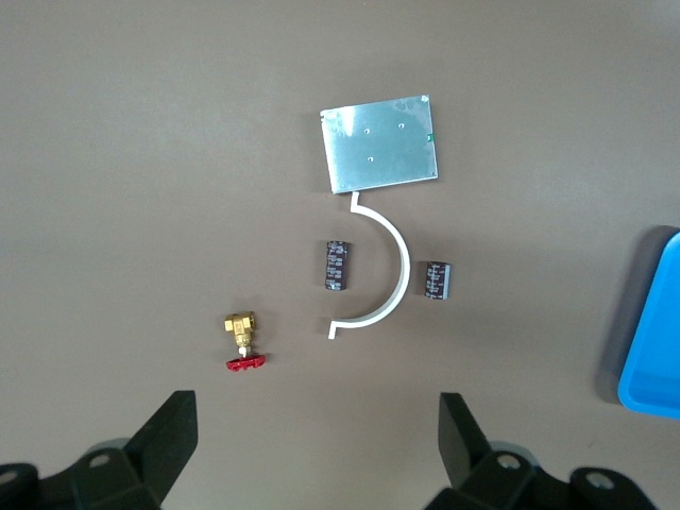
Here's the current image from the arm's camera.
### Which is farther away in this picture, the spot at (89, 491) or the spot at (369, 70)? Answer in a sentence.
Of the spot at (89, 491) and the spot at (369, 70), the more distant from the viewpoint is the spot at (369, 70).

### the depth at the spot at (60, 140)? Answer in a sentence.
The spot at (60, 140) appears at a camera distance of 52.5 cm.

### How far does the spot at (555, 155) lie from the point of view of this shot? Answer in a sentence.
From the lens, the spot at (555, 155) is about 53.8 cm away.

